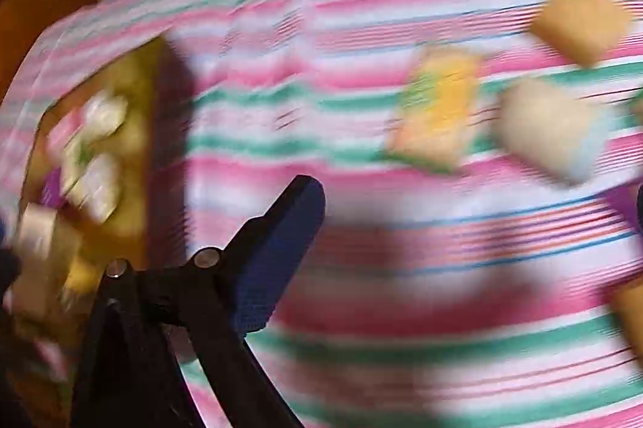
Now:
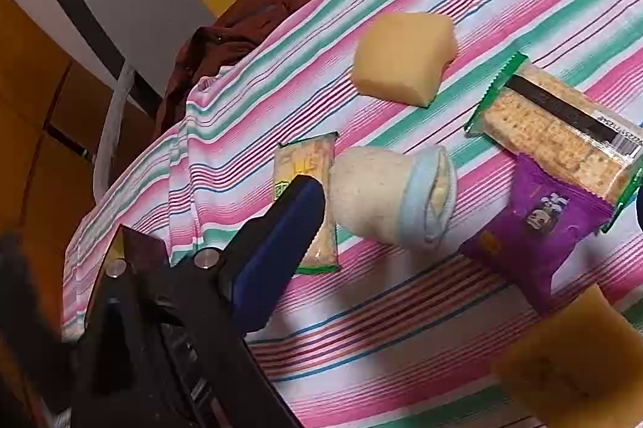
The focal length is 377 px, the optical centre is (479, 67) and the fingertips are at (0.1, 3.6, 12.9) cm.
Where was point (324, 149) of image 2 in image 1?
[475, 63]
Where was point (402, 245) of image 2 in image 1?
[558, 175]
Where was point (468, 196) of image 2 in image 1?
[612, 155]
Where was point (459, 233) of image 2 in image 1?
[600, 182]
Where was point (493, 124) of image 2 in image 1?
out of view
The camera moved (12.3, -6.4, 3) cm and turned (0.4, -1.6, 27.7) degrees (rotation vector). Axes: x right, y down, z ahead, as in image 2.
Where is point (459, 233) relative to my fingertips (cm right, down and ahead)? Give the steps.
Same point in image 1: (600, 182)
Lens distortion: too large to triangulate
Estimated depth ≈ 19.9 cm
Right of the camera ≈ -1.1 cm
Down from the camera ≈ 9.4 cm
From the fingertips = (right, down, depth) − fingertips = (-1.1, 9.4, 19.9) − (0.1, 3.6, 12.9) = (-1.2, 5.8, 7.0) cm
Would the fingertips close on that exact spot? no
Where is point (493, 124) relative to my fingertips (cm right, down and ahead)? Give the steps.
Same point in image 1: out of view, so can't triangulate
Estimated depth ≈ 21.1 cm
Right of the camera = (x − centre x) × depth / focal length = (493 − 479) × 21.1 / 377 = 0.8 cm
Down from the camera = (y − centre y) × depth / focal length = (124 − 67) × 21.1 / 377 = 3.2 cm
From the fingertips = (right, down, depth) − fingertips = (0.8, 3.2, 21.1) − (0.1, 3.6, 12.9) = (0.7, -0.4, 8.2) cm
Would the fingertips close on that exact spot? no
